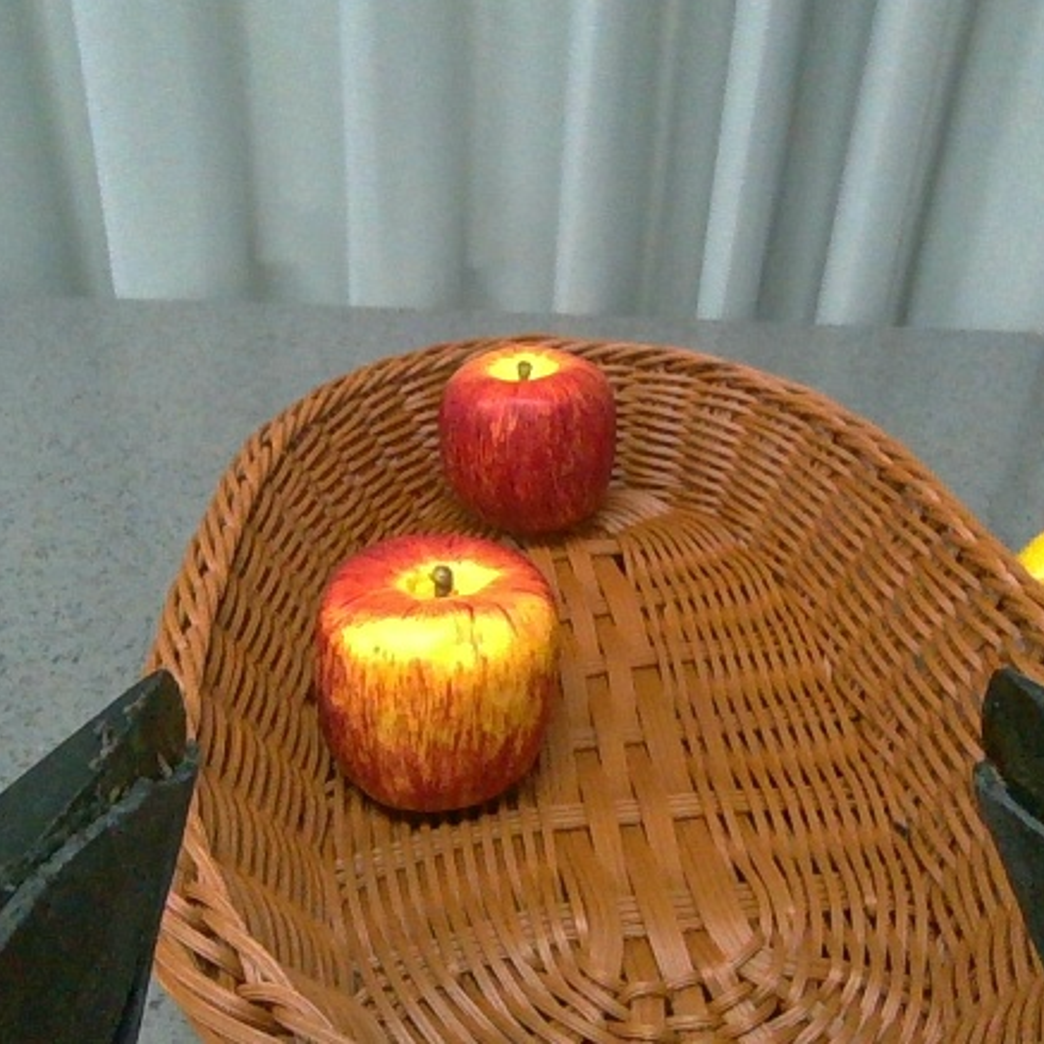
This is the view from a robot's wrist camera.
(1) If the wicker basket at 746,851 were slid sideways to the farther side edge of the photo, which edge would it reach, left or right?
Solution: Left
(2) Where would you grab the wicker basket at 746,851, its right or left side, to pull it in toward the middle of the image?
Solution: Left
